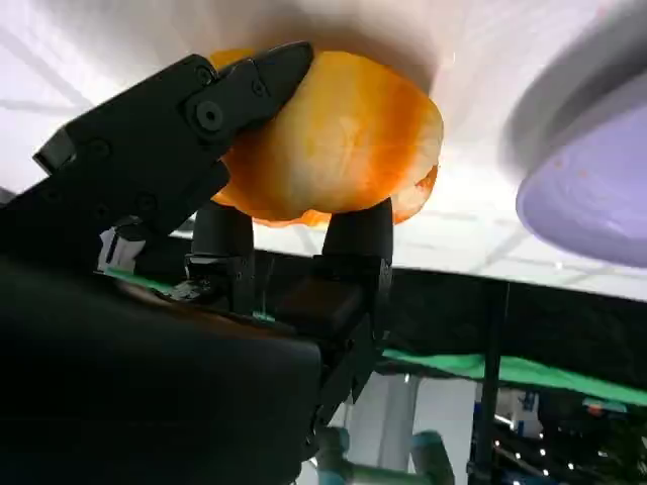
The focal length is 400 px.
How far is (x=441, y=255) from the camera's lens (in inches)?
14.93

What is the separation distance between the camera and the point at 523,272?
0.386 meters

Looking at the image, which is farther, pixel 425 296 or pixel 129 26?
pixel 425 296

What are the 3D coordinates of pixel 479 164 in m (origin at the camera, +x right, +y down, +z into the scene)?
(0.080, -0.042, 0.202)

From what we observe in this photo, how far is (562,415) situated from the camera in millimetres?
2905

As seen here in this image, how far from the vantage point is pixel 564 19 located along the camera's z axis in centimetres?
11.2

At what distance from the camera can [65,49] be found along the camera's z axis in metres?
0.168

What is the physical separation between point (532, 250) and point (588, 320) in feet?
1.636

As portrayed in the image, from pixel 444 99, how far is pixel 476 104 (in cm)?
1.3

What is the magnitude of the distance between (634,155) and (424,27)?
0.345 ft

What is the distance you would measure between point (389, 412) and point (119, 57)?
1549 millimetres

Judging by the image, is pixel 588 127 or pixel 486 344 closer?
pixel 588 127

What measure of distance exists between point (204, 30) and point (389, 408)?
5.106 feet

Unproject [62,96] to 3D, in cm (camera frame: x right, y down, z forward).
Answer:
(-13.9, -8.0, 20.8)

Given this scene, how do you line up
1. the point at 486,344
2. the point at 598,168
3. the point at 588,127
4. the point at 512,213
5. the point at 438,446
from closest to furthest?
the point at 588,127
the point at 598,168
the point at 512,213
the point at 486,344
the point at 438,446

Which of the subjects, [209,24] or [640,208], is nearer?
[209,24]

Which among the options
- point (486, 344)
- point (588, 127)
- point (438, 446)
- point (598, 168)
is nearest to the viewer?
point (588, 127)

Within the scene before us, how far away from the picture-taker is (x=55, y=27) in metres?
0.155

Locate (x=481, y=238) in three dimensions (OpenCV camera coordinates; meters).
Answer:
(0.125, -0.006, 0.313)

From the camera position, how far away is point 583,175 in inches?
6.90

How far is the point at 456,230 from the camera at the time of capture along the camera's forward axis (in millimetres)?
306

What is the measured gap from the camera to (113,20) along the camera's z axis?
146 mm

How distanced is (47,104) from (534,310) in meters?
0.741
